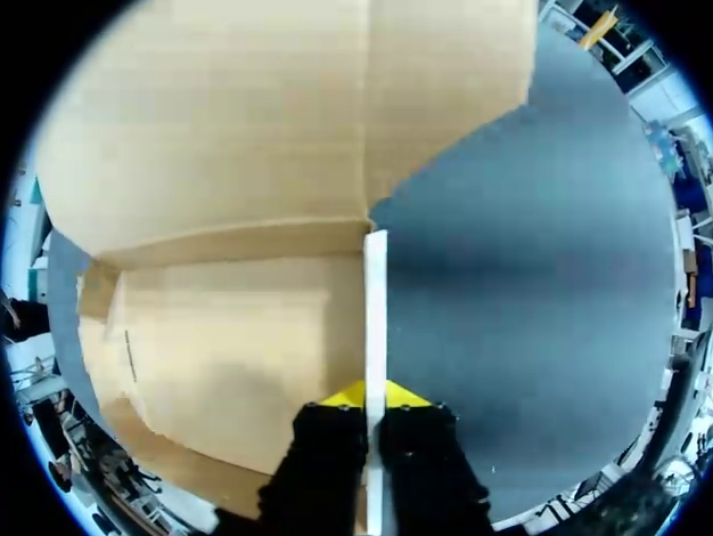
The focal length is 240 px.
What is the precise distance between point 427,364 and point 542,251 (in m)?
0.095

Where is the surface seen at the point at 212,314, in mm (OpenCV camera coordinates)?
(-84, 25, 119)

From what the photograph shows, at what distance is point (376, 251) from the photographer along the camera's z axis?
0.080 metres

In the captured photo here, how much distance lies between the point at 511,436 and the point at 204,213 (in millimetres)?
237

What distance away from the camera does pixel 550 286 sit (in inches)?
4.25

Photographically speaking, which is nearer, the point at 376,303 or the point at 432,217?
the point at 376,303

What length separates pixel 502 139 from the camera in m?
0.116

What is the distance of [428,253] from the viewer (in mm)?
114

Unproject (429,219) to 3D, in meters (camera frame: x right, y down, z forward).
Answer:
(0.037, -0.025, 0.115)

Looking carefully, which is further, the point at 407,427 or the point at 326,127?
the point at 326,127

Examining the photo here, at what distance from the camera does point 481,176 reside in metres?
0.115

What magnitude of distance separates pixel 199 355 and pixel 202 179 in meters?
0.108

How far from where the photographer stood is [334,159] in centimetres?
11.8

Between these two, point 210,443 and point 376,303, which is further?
point 210,443

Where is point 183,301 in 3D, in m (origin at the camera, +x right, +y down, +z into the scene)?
(-0.110, 0.018, 0.121)

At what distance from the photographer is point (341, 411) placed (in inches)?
2.88

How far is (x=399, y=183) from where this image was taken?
4.57 inches

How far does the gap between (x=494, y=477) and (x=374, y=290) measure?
171 mm

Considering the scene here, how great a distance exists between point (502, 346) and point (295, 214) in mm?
130

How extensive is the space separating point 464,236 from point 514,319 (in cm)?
5.4

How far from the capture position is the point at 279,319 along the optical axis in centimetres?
11.8
